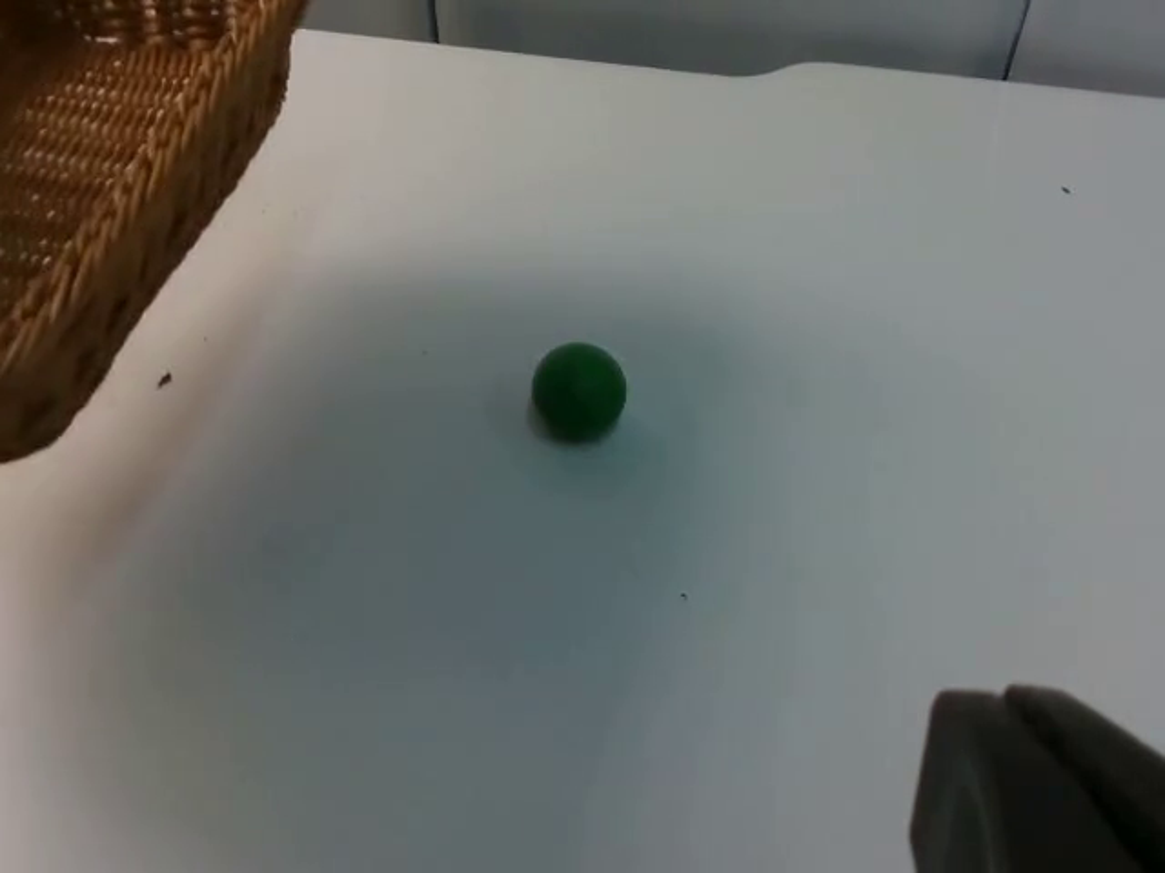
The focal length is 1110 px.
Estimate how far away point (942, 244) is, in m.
0.61
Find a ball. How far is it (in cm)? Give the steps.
Position in the image: (577, 390)
Endpoints: (578, 342), (578, 444)
Size in pixels = 444 - 342 = 102 px
Actual size ≈ 4.6 cm
Depth = focal length * actual size / size in pixels = 1110 * 4.6 / 102 = 50.1 cm
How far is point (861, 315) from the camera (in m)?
0.57
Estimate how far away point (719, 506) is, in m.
0.49
